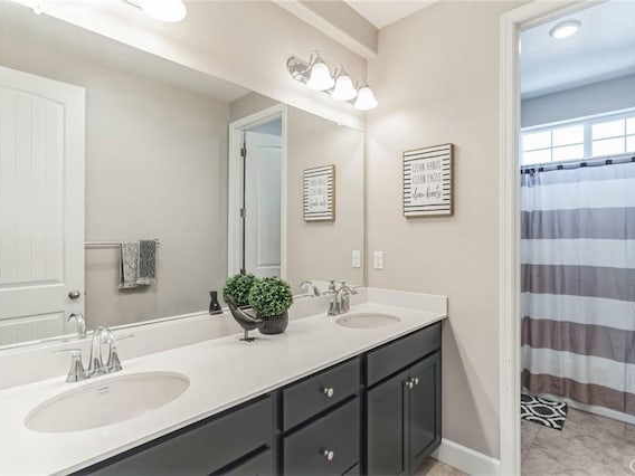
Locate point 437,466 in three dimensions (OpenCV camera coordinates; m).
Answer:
(0.65, 1.24, 1.92)

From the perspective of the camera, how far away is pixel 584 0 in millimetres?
1544

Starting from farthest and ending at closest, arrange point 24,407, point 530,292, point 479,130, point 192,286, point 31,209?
1. point 530,292
2. point 479,130
3. point 192,286
4. point 31,209
5. point 24,407

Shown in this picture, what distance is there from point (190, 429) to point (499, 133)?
1797mm

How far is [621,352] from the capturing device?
7.84 ft

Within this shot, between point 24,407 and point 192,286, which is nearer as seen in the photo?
point 24,407

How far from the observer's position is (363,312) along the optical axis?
6.73 ft

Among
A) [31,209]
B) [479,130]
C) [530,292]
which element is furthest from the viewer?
[530,292]

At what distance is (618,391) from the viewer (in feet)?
7.84

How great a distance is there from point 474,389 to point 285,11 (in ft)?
7.20

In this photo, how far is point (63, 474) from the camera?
2.35ft

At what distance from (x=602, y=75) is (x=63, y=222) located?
3.66 m

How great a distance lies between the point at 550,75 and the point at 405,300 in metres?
2.23

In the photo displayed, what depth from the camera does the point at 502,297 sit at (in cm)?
175

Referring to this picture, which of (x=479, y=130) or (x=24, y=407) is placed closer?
(x=24, y=407)

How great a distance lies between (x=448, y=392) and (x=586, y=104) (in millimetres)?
2663

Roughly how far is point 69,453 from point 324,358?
76 cm

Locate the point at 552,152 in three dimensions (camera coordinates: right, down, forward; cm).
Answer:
(211, -76, 312)

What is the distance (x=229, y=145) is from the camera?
1662mm

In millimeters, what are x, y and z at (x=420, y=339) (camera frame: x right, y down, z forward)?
(520, 507, 1776)

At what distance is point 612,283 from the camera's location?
243 cm

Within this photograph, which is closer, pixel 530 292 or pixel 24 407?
pixel 24 407

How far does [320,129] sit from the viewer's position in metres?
2.11
